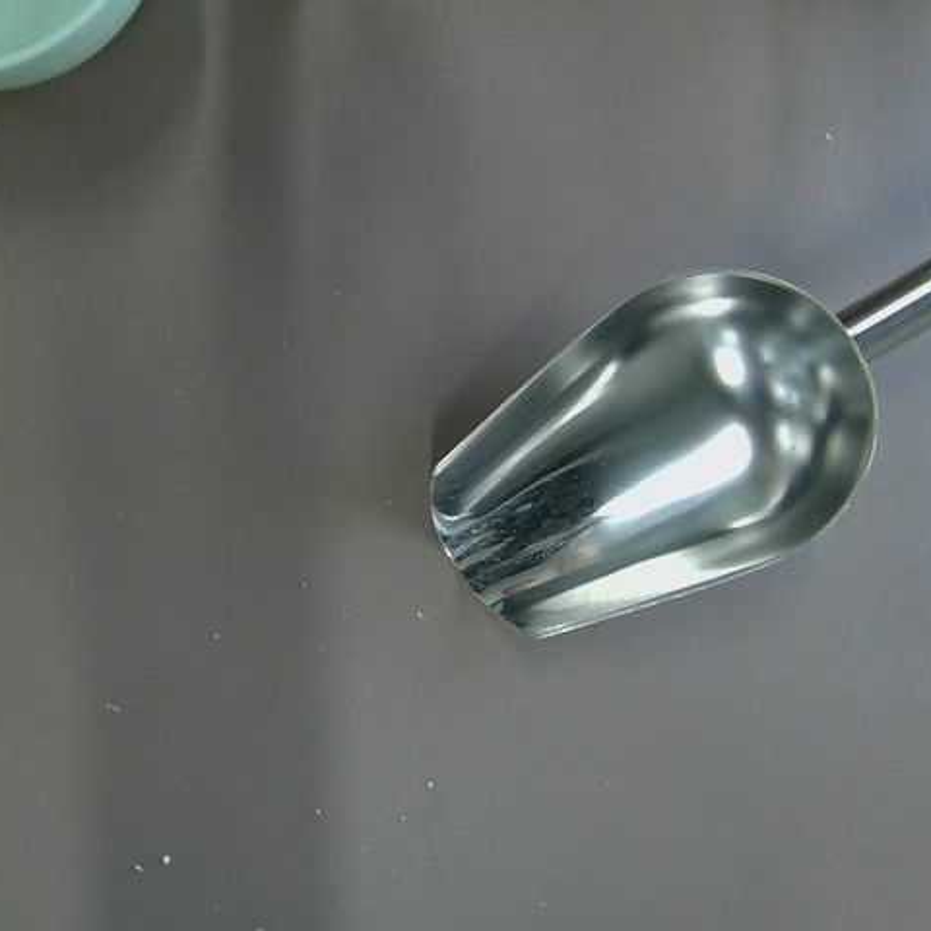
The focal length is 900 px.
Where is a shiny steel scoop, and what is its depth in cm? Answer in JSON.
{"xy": [697, 435], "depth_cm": 29.4}
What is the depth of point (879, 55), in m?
0.32
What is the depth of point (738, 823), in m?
0.33
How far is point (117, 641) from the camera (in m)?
0.33
